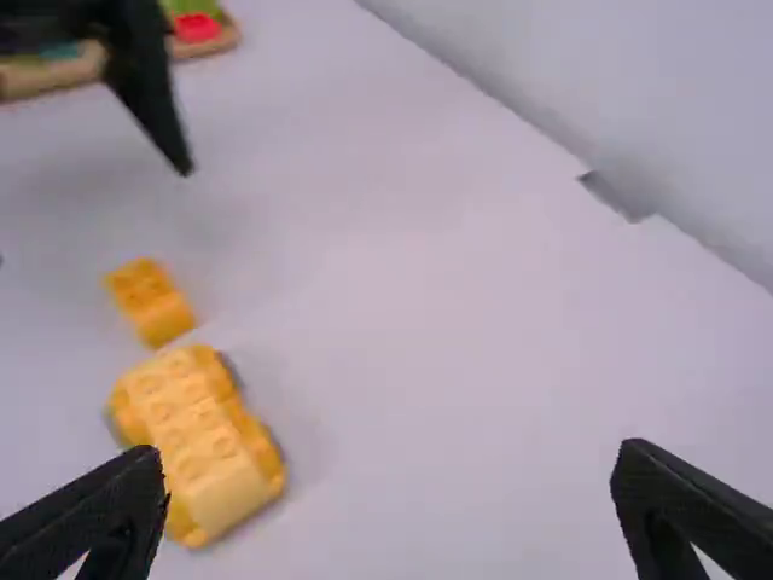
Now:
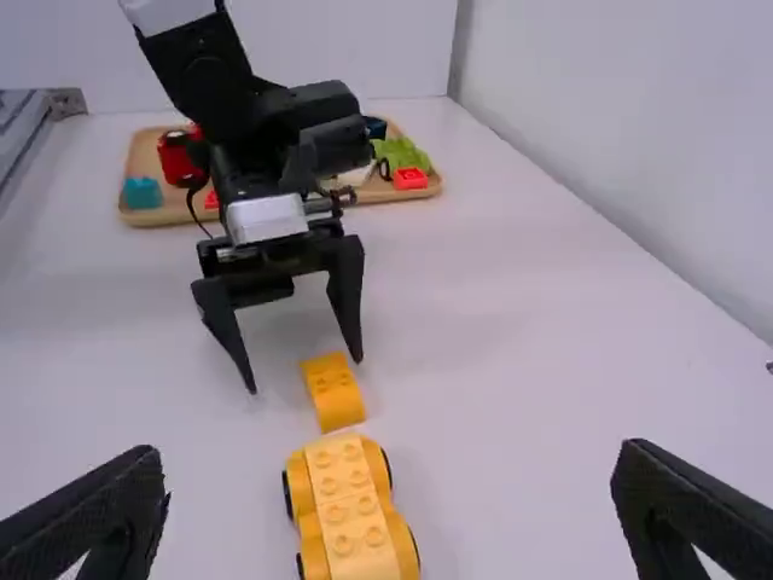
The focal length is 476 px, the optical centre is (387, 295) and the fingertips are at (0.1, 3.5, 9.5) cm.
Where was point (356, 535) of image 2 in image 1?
[201, 453]
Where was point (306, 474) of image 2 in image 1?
[130, 407]
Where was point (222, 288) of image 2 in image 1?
out of view
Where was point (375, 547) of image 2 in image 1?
[226, 459]
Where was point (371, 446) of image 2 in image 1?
[204, 354]
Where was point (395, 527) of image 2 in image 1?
[247, 431]
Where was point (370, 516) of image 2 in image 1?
[214, 430]
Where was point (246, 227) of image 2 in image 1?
out of view
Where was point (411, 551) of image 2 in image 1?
[270, 449]
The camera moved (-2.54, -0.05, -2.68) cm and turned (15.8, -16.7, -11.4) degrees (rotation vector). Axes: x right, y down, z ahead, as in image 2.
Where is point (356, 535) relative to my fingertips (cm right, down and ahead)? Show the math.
In image 1: (201, 453)
Lens distortion: small
Without the rotation = (201, 453) rotated by (-15.8, 16.7, 11.4) degrees = (294, 566)
Disparity in x = 294 - 356 = -62 px
Pixels from centre = 294 - 387 = -93 px
Depth = (focal length · move right - pixels from centre · move ahead) / disparity = (476 · (-2.54) - (-93) · (-2.68)) / (-62) = (-1209.04 - 249.24) / (-62) = -1458.28 / (-62) = 23.5 cm
Right of the camera = (x - centre x) · depth / focal length = (356 - 387) · 23.5 / 476 = -1.5 cm
Down from the camera = (y - centre y) · depth / focal length = (535 - 295) · 23.5 / 476 = 11.8 cm
Offset = (right, down, depth) - fingertips = (-1.5, 11.8, 23.5) - (0.1, 3.5, 9.5) = (-1.6, 8.3, 14.0) cm
Between the fingers? no
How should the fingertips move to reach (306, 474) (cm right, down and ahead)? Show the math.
In image 1: (130, 407)
Lens distortion: small
Without the rotation = (130, 407) rotated by (-15.8, 16.7, 11.4) degrees = (246, 496)
Disparity in x = 246 - 306 = -60 px
Pixels from centre = 246 - 387 = -141 px
Depth = (focal length · move right - pixels from centre · move ahead) / disparity = (476 · (-2.54) - (-141) · (-2.68)) / (-60) = (-1209.04 - 377.88) / (-60) = -1586.92 / (-60) = 26.4 cm
Right of the camera = (x - centre x) · depth / focal length = (306 - 387) · 26.4 / 476 = -4.5 cm
Down from the camera = (y - centre y) · depth / focal length = (474 - 295) · 26.4 / 476 = 9.9 cm
Offset = (right, down, depth) - fingertips = (-4.5, 9.9, 26.4) - (0.1, 3.5, 9.5) = (-4.6, 6.4, 16.9) cm
Between the fingers? no
